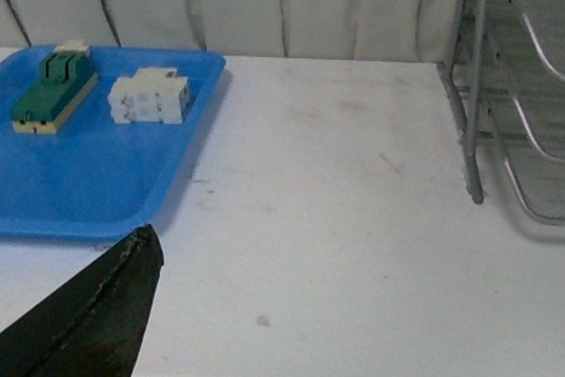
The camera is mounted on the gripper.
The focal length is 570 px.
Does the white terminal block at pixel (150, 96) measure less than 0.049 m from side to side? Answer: No.
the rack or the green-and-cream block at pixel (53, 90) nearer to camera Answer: The rack.
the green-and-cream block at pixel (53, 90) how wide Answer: 0.057 m.
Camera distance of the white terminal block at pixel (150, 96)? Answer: 0.602 m.
